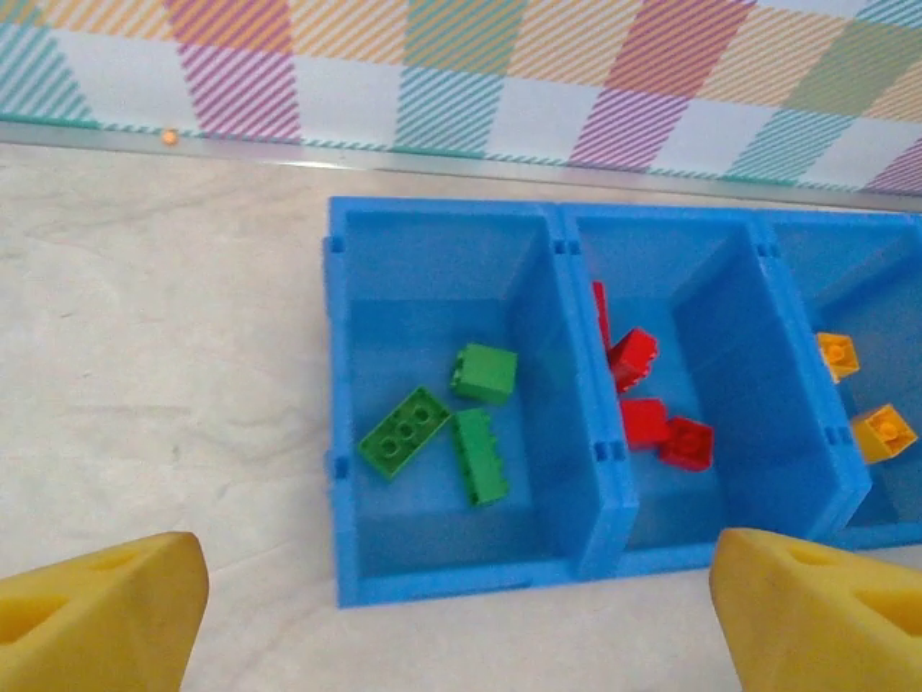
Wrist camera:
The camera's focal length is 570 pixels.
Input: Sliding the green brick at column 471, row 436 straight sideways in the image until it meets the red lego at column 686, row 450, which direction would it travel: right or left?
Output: Right
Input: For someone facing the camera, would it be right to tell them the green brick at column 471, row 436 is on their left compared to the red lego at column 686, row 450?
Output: No
